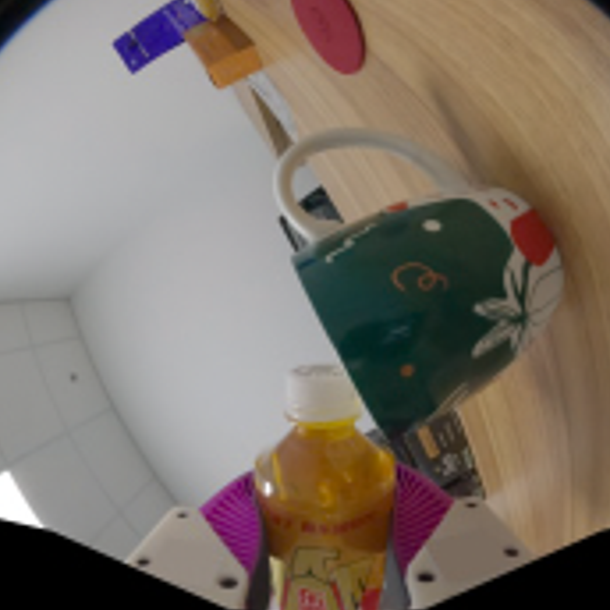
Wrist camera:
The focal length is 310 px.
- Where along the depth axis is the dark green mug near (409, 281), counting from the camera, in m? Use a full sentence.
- The dark green mug near (409, 281) appears at a camera distance of 0.081 meters.
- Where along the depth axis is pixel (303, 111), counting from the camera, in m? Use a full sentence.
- Pixel (303, 111) appears at a camera distance of 0.361 meters.
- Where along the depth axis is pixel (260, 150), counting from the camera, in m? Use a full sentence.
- Pixel (260, 150) appears at a camera distance of 1.667 meters.
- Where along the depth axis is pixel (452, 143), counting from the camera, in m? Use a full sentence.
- Pixel (452, 143) appears at a camera distance of 0.128 meters.
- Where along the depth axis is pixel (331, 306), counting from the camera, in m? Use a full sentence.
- Pixel (331, 306) appears at a camera distance of 0.083 meters.
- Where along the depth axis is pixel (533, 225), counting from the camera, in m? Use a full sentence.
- Pixel (533, 225) appears at a camera distance of 0.087 meters.
